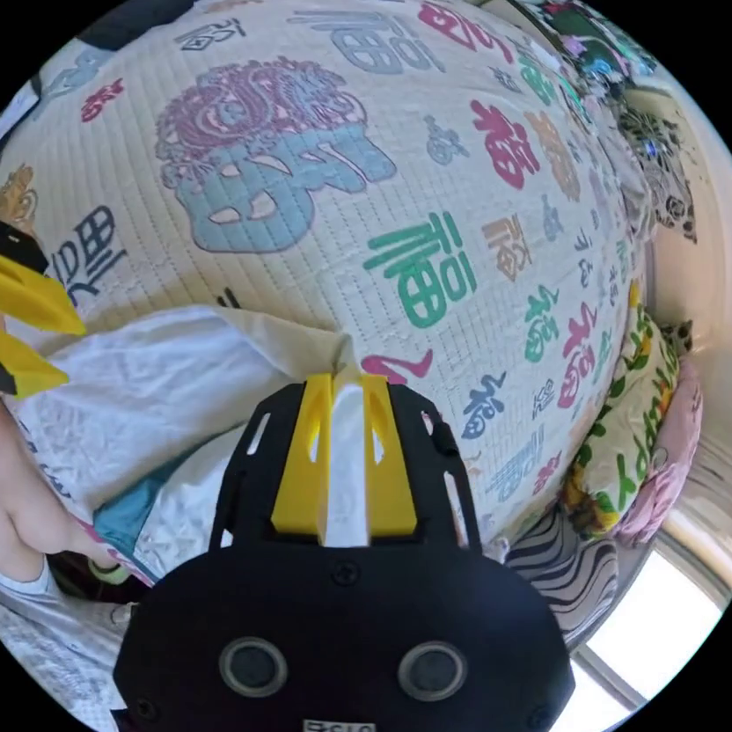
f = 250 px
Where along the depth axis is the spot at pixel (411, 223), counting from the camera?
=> 20.7 cm
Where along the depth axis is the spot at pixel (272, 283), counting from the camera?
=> 17.5 cm
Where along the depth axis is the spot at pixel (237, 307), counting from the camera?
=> 16.8 cm
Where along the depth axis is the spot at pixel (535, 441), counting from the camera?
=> 41.9 cm
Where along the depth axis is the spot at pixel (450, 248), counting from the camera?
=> 22.9 cm
